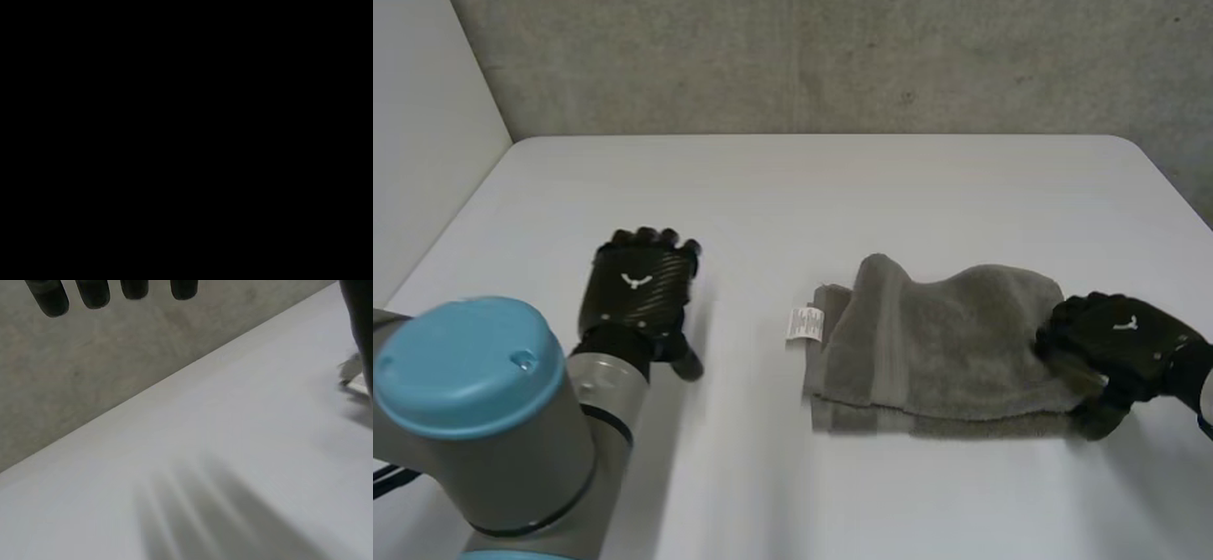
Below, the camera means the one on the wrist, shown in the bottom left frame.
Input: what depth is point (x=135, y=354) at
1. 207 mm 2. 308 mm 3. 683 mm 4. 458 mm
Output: 3
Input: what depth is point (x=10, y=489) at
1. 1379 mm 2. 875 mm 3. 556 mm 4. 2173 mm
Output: 3
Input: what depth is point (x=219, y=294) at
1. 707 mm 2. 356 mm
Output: 1
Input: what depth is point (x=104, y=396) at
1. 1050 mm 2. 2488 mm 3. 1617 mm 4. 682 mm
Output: 4
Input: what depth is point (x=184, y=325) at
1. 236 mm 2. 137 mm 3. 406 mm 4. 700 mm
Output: 4
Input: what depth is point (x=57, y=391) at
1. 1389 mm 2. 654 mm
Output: 2
